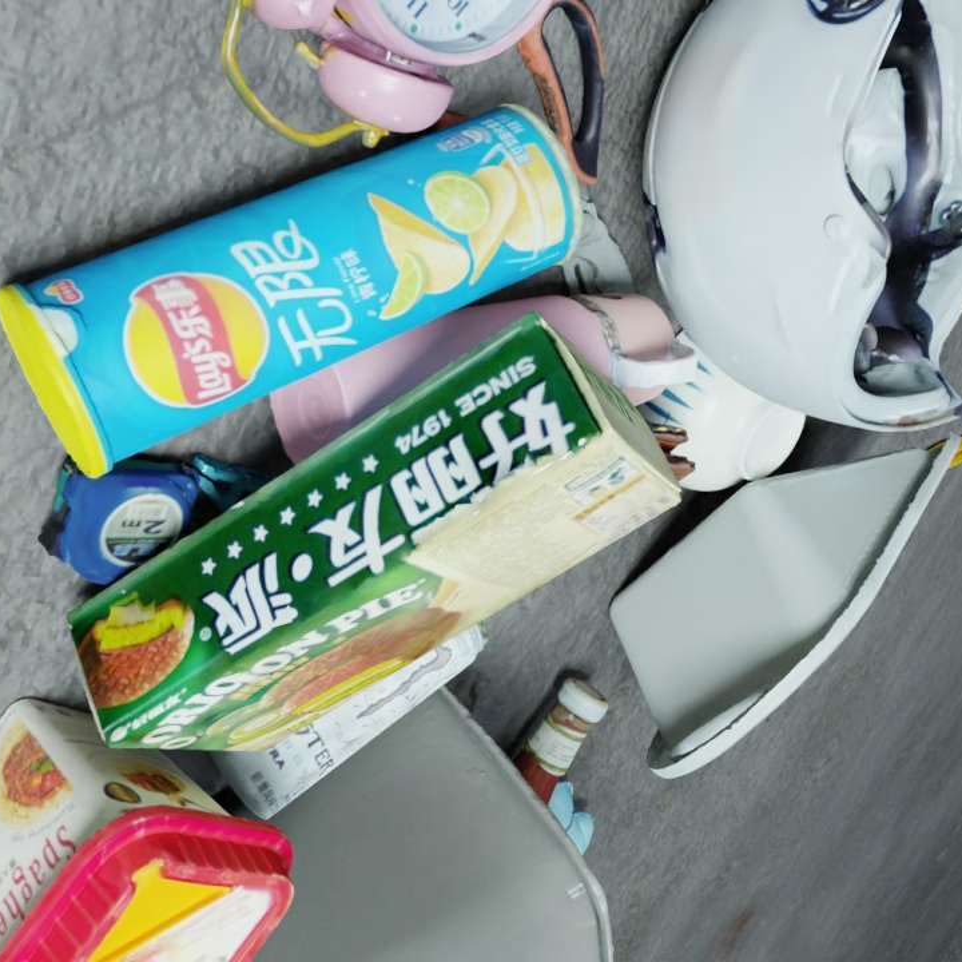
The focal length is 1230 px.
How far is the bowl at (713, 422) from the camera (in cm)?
75.5
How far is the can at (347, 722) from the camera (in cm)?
63.4
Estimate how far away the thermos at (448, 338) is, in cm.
56.6
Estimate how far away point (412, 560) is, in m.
0.48
